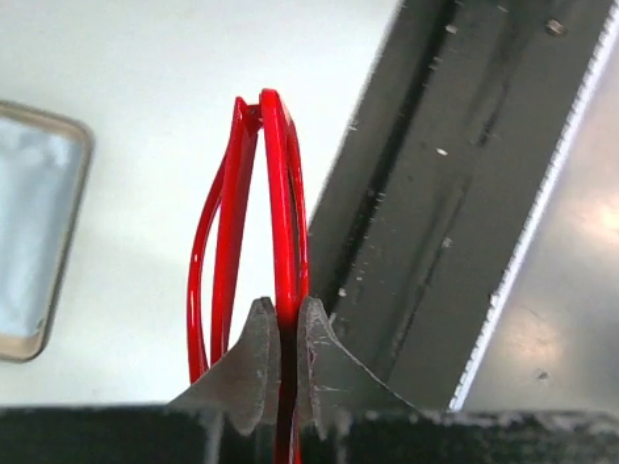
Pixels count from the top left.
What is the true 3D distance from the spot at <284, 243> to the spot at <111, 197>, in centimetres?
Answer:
26.4 centimetres
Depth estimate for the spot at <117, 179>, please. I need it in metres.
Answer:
0.351 metres
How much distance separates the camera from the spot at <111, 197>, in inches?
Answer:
13.8 inches
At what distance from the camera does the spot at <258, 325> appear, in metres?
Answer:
0.112 metres
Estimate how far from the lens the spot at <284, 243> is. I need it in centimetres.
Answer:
12.2 centimetres
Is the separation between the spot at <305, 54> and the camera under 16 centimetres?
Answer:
no
